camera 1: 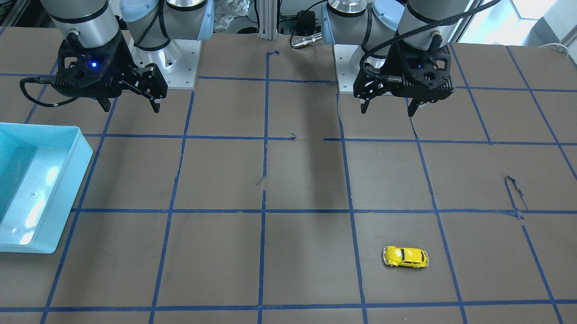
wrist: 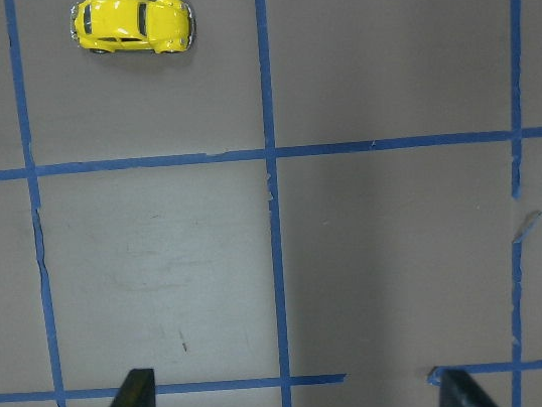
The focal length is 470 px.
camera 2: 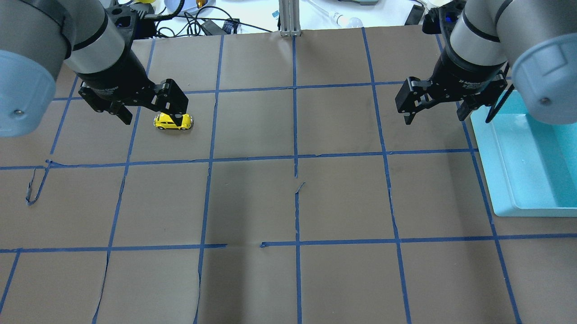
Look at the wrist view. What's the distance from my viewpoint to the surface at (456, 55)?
It's roughly 18.0 in from the lens.
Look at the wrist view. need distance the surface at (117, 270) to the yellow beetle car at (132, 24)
That's roughly 9.5 in.
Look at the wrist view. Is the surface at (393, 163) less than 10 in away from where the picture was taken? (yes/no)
no
